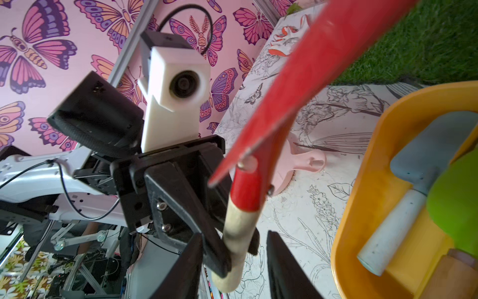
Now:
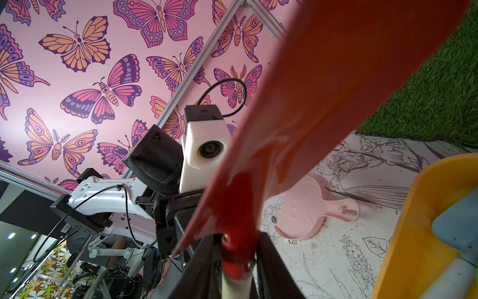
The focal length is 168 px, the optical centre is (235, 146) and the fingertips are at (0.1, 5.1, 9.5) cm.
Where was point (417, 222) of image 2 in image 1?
[378, 161]
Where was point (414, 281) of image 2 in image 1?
[372, 216]
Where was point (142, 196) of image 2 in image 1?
[81, 168]
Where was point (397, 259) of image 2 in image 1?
[359, 198]
